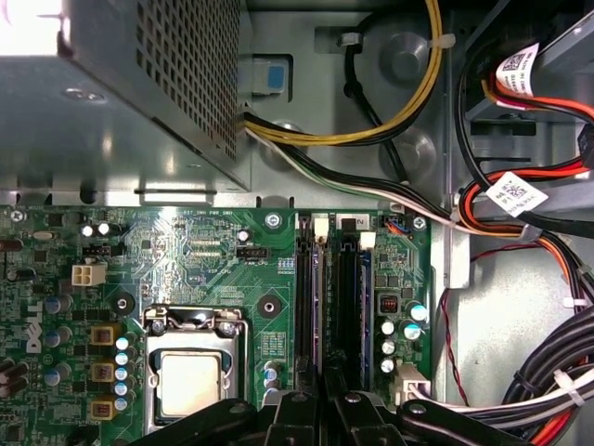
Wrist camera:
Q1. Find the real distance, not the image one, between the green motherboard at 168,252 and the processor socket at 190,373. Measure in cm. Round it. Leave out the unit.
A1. 6

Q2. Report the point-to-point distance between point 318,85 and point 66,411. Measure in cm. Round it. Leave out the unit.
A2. 21

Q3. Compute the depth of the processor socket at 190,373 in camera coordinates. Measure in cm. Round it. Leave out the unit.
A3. 18

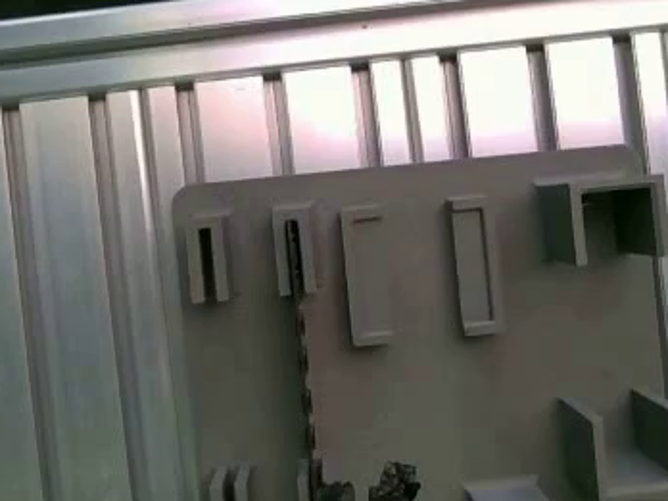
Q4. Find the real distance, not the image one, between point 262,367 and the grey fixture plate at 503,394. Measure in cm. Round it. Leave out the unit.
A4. 11

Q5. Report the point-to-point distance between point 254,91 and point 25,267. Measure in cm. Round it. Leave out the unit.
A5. 13

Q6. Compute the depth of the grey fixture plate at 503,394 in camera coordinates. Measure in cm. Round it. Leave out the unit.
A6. 34

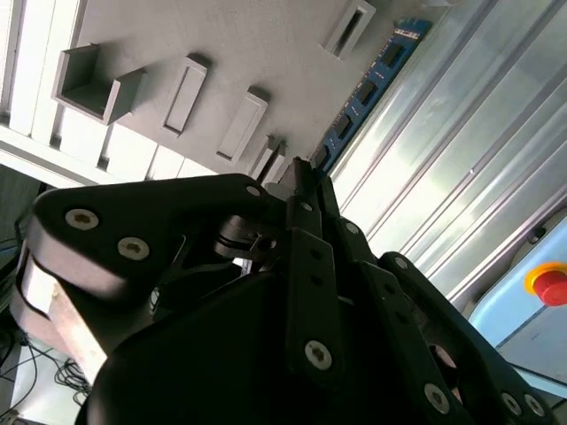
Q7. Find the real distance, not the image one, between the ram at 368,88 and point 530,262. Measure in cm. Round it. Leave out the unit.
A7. 24

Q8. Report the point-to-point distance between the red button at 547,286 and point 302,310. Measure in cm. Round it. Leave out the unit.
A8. 30

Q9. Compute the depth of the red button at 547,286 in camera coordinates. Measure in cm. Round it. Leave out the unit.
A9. 29

